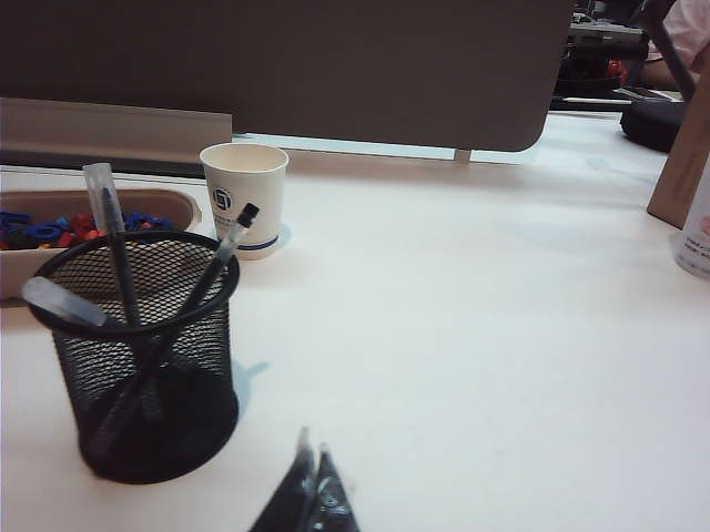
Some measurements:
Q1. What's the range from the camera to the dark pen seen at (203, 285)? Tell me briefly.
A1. The camera sees the dark pen seen at (203, 285) at a depth of 24.6 cm.

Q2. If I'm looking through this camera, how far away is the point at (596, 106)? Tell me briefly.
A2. The depth of the point at (596, 106) is 107.9 cm.

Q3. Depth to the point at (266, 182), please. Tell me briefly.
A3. The point at (266, 182) appears at a camera distance of 40.7 cm.

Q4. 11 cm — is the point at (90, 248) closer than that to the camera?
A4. No.

